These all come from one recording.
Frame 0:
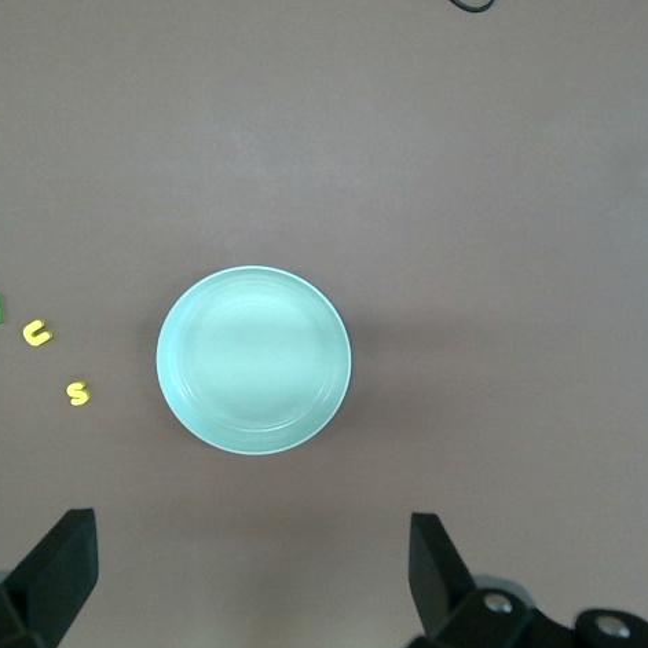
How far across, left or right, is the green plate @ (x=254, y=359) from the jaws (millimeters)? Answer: left: 26
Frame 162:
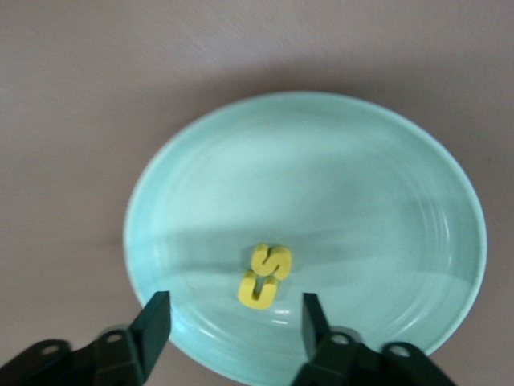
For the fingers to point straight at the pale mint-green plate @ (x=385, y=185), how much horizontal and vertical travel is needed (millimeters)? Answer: right: 81 / up: 63
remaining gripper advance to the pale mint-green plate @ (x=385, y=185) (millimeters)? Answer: 15
